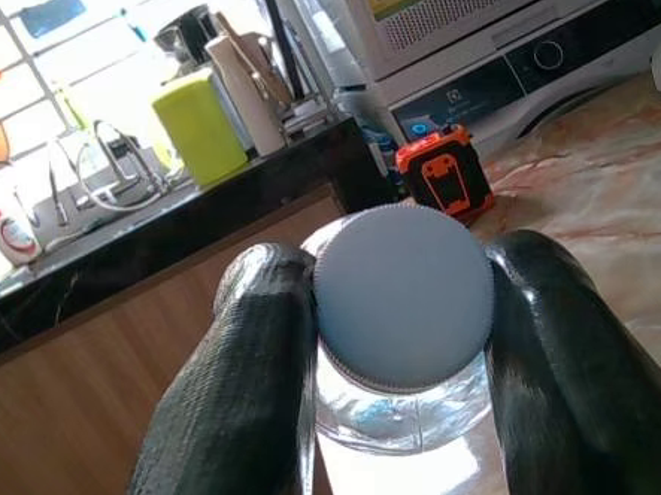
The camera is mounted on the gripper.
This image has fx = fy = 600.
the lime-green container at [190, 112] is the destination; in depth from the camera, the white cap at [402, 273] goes farther
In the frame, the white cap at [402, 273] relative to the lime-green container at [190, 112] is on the right.
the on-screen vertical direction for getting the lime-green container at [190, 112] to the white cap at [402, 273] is down
